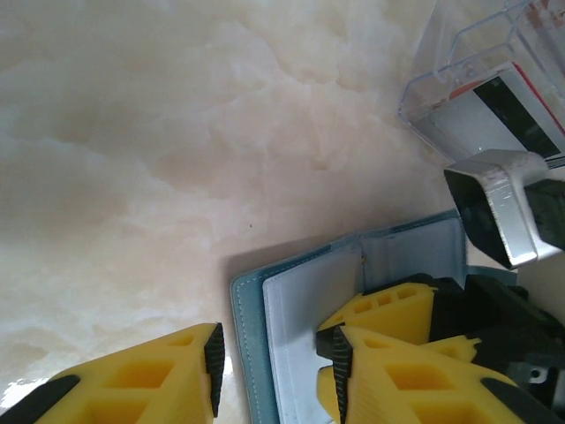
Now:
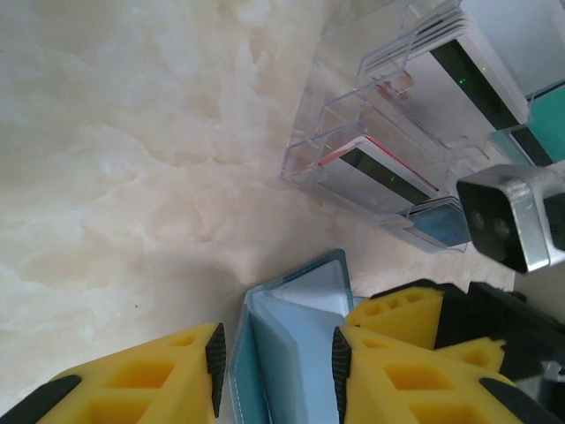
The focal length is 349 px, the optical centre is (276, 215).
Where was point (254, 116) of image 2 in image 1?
[378, 41]
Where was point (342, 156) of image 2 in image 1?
[476, 88]
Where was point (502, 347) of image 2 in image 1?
moved
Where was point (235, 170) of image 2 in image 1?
[355, 97]
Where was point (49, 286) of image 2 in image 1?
[175, 188]
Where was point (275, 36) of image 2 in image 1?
out of view
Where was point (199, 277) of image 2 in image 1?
[311, 207]
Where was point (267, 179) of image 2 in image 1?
[383, 113]
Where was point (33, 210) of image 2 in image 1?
[167, 104]
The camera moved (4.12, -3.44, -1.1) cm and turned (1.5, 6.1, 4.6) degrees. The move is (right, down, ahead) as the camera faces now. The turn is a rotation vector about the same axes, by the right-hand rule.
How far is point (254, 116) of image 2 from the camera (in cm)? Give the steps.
Same point in image 1: (378, 41)
Lens distortion: small
With the camera's turn undone = (378, 41) rotated by (-1.5, -6.1, -4.6) degrees = (324, 50)
Shift in x = 324 - 254 = 70 px
Pixels from centre = 324 - 276 = 48 px
Depth = (focal length * move right - pixels from centre * move ahead) / shift = (349 * 4.12 - 48 * (-1.1)) / 70 = (1437.88 - (-52.8)) / 70 = 1490.68 / 70 = 21.3 cm
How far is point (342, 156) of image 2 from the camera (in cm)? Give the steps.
Same point in image 1: (476, 88)
Lens distortion: small
With the camera's turn undone = (476, 88) rotated by (-1.5, -6.1, -4.6) degrees = (418, 91)
Shift in x = 418 - 342 = 76 px
Pixels from centre = 418 - 276 = 142 px
Depth = (focal length * move right - pixels from centre * move ahead) / shift = (349 * 4.12 - 142 * (-1.1)) / 76 = (1437.88 - (-156.2)) / 76 = 1594.08 / 76 = 21.0 cm
